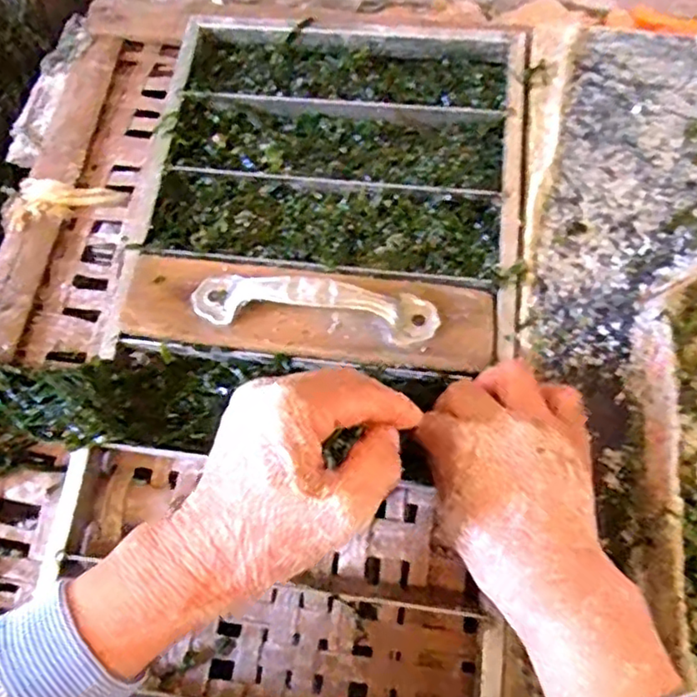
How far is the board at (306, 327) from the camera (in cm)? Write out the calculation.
Edge pixels: (129, 294), (493, 334)
Real size ≈ 21.6 cm
Size in the image = sqrt((493 - 129)^2 + (334 - 294)^2) = 366 px
Focal length ≈ 640 px
Distance = focal length * real size / size in the image = 640 * 21.6 / 366 = 37.8 cm
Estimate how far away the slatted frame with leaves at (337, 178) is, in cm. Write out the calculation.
Edge pixels: (129, 205), (521, 202)
Real size ≈ 25.9 cm
Size in the image = sqrt((521 - 129)^2 + (205 - 202)^2) = 392 px
Distance = focal length * real size / size in the image = 640 * 25.9 / 392 = 42.3 cm
